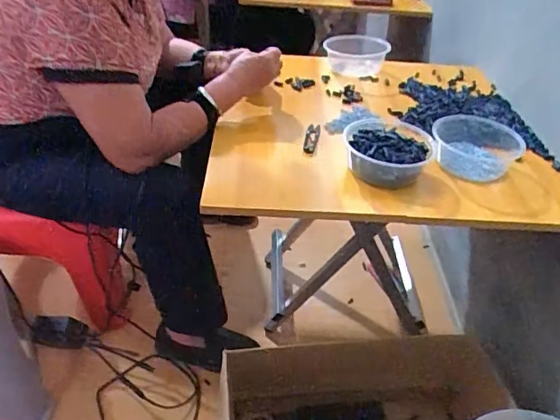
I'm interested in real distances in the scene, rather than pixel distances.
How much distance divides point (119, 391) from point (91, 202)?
15.70 inches

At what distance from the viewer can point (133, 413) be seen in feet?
3.348

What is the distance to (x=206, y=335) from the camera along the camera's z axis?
1099 mm

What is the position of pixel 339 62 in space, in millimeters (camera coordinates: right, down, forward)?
(140, -347, 1193)

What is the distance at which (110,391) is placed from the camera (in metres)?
1.060

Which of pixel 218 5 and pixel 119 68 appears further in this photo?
pixel 218 5

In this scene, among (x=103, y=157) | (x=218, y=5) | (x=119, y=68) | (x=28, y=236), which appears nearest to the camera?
(x=119, y=68)

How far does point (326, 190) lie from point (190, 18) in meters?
1.419

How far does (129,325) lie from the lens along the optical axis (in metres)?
1.098

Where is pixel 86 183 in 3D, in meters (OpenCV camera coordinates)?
(-0.376, -0.051, 0.988)

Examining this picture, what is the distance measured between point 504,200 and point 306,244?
680 millimetres

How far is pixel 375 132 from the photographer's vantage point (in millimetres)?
842

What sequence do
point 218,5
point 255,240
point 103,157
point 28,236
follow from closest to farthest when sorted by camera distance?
1. point 103,157
2. point 28,236
3. point 255,240
4. point 218,5

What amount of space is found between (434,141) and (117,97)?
0.533 m

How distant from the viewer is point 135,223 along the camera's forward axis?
3.369ft

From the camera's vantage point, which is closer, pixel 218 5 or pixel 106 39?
pixel 106 39

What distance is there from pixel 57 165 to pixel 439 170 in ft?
2.323

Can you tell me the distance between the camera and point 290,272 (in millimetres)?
1406

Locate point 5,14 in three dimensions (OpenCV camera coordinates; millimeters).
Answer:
(-447, -319, 827)

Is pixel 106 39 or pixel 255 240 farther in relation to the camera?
pixel 255 240

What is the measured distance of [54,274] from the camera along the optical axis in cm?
139.9

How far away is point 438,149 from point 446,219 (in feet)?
0.457

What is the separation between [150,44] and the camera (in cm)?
114.4
